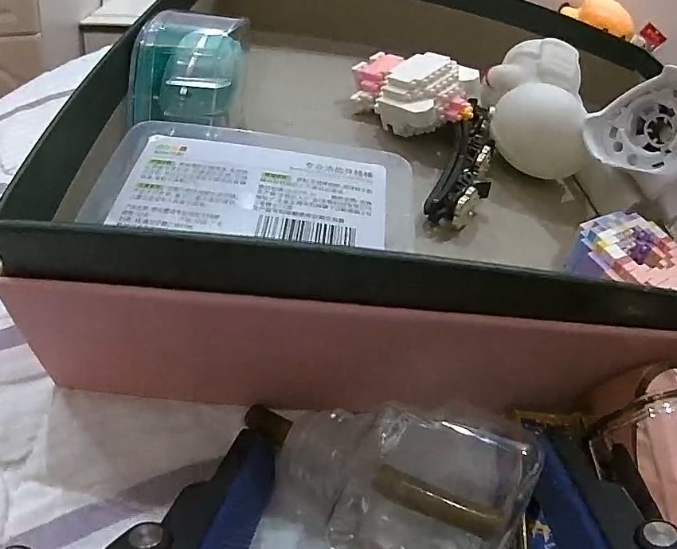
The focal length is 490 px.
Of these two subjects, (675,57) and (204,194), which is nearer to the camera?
(204,194)

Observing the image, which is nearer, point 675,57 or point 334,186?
point 334,186

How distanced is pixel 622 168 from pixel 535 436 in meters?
0.13

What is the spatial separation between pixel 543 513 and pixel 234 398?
0.262 ft

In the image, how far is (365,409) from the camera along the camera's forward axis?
0.409 ft

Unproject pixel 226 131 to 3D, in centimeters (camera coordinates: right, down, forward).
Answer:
(-3.4, -4.3, 14.0)

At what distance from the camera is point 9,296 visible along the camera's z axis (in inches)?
3.57

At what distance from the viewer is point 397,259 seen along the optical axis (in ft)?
0.29

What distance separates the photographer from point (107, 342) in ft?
0.34

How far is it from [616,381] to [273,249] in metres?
0.10

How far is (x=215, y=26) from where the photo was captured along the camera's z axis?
0.16m

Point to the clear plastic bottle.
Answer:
[418,504]

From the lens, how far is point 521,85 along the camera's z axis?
0.633 feet

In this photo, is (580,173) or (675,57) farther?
(675,57)

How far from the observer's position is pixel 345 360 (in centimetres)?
10.7

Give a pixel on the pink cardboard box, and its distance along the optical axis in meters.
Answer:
[410,336], 0.100 meters

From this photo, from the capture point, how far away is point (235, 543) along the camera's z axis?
0.09 meters

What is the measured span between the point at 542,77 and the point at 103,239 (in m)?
0.19

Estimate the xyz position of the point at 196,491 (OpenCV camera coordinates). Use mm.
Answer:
(-29, 42, 88)
